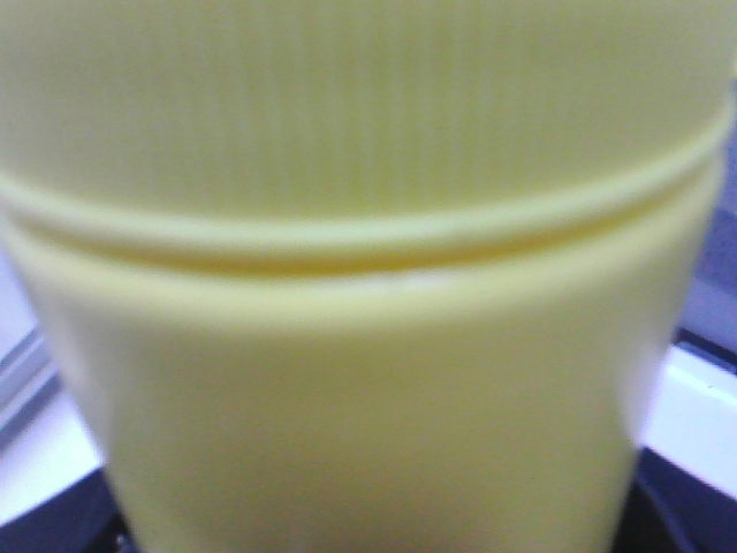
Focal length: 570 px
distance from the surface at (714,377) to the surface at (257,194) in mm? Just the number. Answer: 362
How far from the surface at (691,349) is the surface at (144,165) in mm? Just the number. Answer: 367
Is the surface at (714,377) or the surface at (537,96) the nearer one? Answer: surface at (537,96)
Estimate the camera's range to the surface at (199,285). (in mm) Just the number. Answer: 63
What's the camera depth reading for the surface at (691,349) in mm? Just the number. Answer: 346
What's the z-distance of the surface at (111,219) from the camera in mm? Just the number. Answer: 62
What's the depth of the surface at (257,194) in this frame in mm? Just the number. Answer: 63
